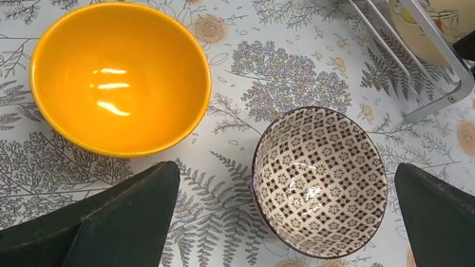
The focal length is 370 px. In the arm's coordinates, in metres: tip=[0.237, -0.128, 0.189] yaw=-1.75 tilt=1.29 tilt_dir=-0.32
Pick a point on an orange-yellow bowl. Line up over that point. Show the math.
Orange-yellow bowl: at (120, 76)
Where the gripper would land: (191, 221)
Gap right in the picture ~ -0.071 m
Gap up in the picture ~ 0.099 m
Picture right, in the arm's axes = (cos(yaw), sin(yaw)) = (cos(-1.75), sin(-1.75)) = (-0.178, -0.984)
Picture up, in the arm's axes = (-sin(yaw), cos(yaw)) = (0.984, -0.178)
Move = gap right * picture right + gap up * picture up = -0.071 * (-0.178, -0.984) + 0.099 * (0.984, -0.178) = (0.110, 0.052) m
Goal = tip + move = (0.237, -0.128) + (0.110, 0.052) = (0.347, -0.076) m
Distance to move = sqrt(0.110**2 + 0.052**2) = 0.122 m
Already lined up (within 0.02 m)? 0.122 >= 0.02, so no
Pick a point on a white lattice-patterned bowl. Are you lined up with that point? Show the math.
White lattice-patterned bowl: at (319, 181)
Where the gripper would land: (191, 221)
Gap right in the picture ~ 0.106 m
Gap up in the picture ~ 0.041 m
Picture right, in the arm's axes = (cos(yaw), sin(yaw)) = (cos(-1.75), sin(-1.75)) = (-0.178, -0.984)
Picture up, in the arm's axes = (-sin(yaw), cos(yaw)) = (0.984, -0.178)
Move = gap right * picture right + gap up * picture up = 0.106 * (-0.178, -0.984) + 0.041 * (0.984, -0.178) = (0.021, -0.112) m
Goal = tip + move = (0.237, -0.128) + (0.021, -0.112) = (0.258, -0.240) m
Distance to move = sqrt(0.021**2 + (-0.112)**2) = 0.114 m
Lined up (within 0.02 m)? 0.114 >= 0.02, so no
